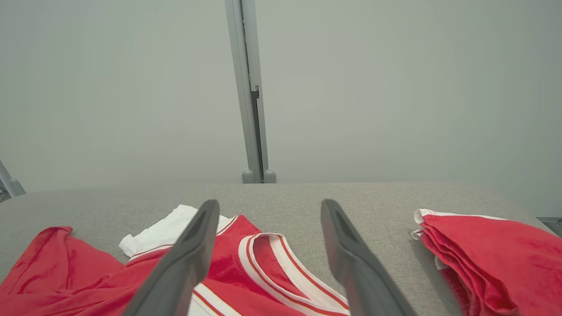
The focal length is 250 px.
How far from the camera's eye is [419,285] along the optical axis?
10.40 inches

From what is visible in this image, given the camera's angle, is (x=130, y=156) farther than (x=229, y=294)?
Yes

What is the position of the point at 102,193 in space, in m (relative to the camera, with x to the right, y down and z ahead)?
(-0.377, 0.074, 0.499)

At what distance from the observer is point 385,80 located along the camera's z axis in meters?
0.694

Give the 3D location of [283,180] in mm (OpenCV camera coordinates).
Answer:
(4, 76, 834)

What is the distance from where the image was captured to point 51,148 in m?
0.837

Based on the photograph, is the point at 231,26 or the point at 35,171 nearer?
the point at 231,26

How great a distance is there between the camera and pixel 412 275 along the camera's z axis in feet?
0.903

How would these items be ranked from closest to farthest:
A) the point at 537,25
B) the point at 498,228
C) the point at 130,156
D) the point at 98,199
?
the point at 498,228
the point at 98,199
the point at 537,25
the point at 130,156

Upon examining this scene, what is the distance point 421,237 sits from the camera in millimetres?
296

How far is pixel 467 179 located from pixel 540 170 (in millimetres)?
210

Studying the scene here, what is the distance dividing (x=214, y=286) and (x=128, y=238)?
16.6 centimetres

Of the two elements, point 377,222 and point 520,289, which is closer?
point 520,289

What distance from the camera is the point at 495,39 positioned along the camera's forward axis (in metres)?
0.639

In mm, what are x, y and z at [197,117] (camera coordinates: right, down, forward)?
(-257, -124, 771)

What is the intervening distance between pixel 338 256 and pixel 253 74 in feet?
2.270

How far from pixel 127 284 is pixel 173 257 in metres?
0.241

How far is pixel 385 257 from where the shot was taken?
0.980 ft

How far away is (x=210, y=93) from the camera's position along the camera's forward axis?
2.434ft

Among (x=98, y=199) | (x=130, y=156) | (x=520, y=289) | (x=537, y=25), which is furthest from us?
(x=130, y=156)

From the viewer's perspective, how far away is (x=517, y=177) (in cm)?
77.6

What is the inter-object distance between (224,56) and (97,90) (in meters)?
0.414

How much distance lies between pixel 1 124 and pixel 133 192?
2.520 feet
